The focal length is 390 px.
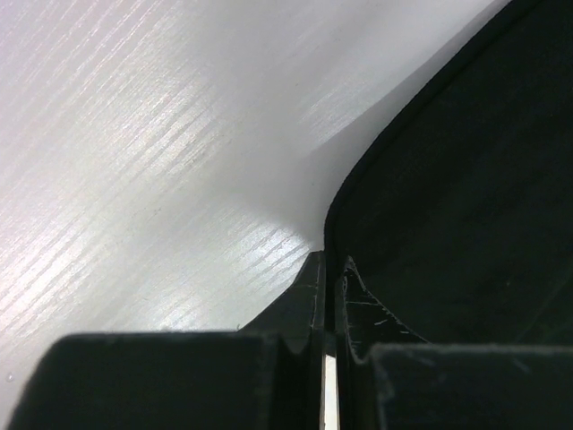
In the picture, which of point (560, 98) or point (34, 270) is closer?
point (560, 98)

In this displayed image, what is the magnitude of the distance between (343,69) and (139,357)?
112 millimetres

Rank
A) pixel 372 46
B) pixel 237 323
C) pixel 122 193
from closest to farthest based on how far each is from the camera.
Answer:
pixel 372 46, pixel 122 193, pixel 237 323

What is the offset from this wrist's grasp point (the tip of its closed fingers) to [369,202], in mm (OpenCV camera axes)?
(16, -24, 0)

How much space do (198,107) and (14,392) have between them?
160 millimetres

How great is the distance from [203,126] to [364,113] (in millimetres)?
55

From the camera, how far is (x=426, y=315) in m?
0.178

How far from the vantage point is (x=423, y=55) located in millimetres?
123

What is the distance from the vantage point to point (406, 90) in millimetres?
128

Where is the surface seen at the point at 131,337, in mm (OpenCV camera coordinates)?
(-14, 11, 36)

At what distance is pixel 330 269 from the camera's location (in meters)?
0.126

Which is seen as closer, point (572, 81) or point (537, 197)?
point (572, 81)

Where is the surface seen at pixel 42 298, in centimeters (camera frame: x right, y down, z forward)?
(-9.5, 3.3, 16.2)

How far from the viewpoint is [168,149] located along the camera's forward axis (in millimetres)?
135

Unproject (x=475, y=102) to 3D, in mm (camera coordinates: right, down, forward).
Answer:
(67, -40, 130)

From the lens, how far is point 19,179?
0.137 m

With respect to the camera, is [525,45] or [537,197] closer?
[525,45]

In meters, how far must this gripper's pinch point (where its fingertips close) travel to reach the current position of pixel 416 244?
0.040

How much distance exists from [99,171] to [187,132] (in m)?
0.033

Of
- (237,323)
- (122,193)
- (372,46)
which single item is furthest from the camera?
(237,323)

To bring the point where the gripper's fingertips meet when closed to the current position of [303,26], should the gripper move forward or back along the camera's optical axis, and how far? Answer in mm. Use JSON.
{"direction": "back", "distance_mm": 31}

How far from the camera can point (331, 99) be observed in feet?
0.423

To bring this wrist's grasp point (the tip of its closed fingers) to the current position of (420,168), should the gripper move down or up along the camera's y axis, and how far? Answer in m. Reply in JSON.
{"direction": "up", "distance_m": 0.037}

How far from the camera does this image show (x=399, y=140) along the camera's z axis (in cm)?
13.7

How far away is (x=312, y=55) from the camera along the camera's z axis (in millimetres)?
122

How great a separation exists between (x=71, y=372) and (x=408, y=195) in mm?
133

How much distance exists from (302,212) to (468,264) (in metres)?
0.080
